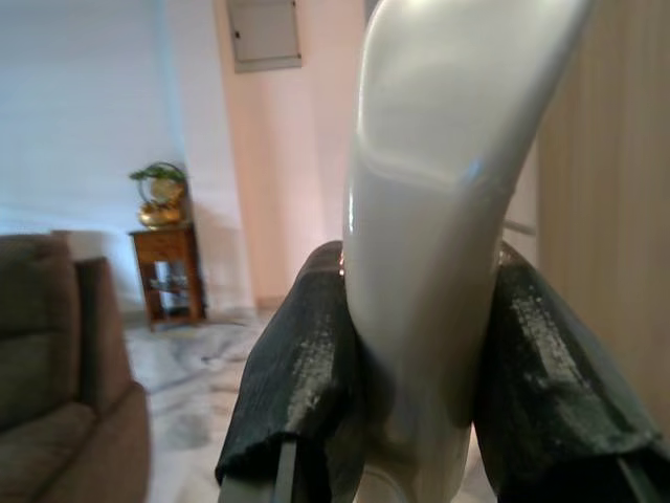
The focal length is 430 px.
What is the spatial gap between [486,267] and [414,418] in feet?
0.089

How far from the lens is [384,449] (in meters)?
0.070

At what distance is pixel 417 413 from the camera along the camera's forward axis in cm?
6.6

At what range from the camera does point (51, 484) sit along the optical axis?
33.92 inches

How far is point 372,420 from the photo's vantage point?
66mm

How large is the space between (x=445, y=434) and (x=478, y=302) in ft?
0.086

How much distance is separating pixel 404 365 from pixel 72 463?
111.4cm

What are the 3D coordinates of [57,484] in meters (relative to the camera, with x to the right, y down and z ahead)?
(-0.569, 0.493, 0.870)

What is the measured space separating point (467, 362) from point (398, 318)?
1.4 centimetres

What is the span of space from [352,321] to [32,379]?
1.120 meters

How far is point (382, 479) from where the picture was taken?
0.074 m

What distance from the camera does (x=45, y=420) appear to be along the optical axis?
92.2 centimetres

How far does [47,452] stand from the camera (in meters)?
0.874

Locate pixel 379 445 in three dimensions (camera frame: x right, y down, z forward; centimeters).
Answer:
(0.7, 3.3, 6.9)

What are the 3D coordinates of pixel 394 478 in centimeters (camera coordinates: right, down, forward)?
(1.0, 4.1, 7.3)

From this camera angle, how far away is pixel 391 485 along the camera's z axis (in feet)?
0.244

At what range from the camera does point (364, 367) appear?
0.206ft

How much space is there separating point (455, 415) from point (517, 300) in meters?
0.023
